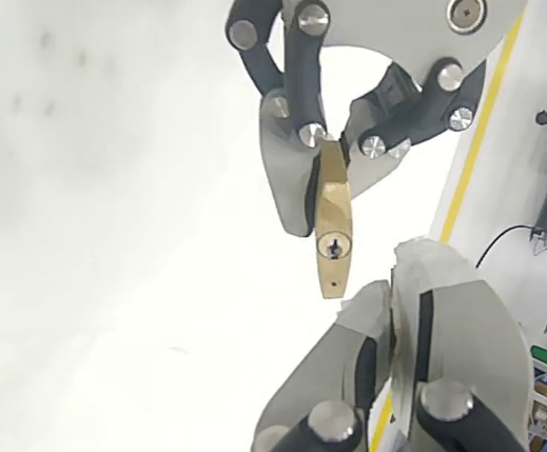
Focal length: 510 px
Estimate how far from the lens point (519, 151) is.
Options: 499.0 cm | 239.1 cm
239.1 cm
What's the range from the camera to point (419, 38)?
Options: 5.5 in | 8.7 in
5.5 in
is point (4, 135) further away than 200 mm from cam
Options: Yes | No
Yes
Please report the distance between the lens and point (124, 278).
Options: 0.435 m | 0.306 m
0.306 m
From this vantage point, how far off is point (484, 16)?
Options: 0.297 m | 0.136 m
0.136 m
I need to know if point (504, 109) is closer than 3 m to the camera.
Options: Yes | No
Yes
